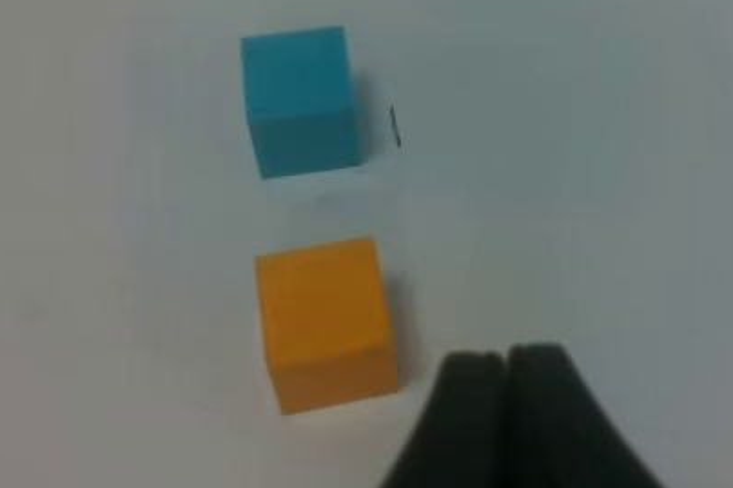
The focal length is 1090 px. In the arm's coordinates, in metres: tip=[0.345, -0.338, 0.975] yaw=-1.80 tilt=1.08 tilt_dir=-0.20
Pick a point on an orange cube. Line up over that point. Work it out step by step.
Orange cube: pixel (329, 338)
Going straight down, the gripper lands: below the image
Offset right in the image ≈ -0.053 m
Offset up in the image ≈ 0.117 m
Image right, in the arm's axes = (cos(yaw), sin(yaw)) = (cos(-1.80), sin(-1.80)) = (-0.227, -0.974)
Image up, in the arm's axes = (-sin(yaw), cos(yaw)) = (0.974, -0.227)
Move = offset right · image right + offset up · image up = -0.053 · (-0.227, -0.974) + 0.117 · (0.974, -0.227) = (0.126, 0.025) m
Goal = tip + move = (0.345, -0.338) + (0.126, 0.025) = (0.471, -0.313) m
Distance to move = √(0.126² + 0.025²) = 0.128 m
Lined up already (within 0.02 m)? 0.128 ≥ 0.02, so no
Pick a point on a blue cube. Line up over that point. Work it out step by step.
Blue cube: pixel (296, 71)
Going straight down, the gripper lands: below the image
Offset right in the image ≈ -0.072 m
Offset up in the image ≈ 0.226 m
Image right, in the arm's axes = (cos(yaw), sin(yaw)) = (cos(-1.80), sin(-1.80)) = (-0.227, -0.974)
Image up, in the arm's axes = (-sin(yaw), cos(yaw)) = (0.974, -0.227)
Move = offset right · image right + offset up · image up = -0.072 · (-0.227, -0.974) + 0.226 · (0.974, -0.227) = (0.236, 0.019) m
Goal = tip + move = (0.345, -0.338) + (0.236, 0.019) = (0.581, -0.319) m
Distance to move = √(0.236² + 0.019²) = 0.237 m
Lined up already (within 0.02 m)? 0.237 ≥ 0.02, so no
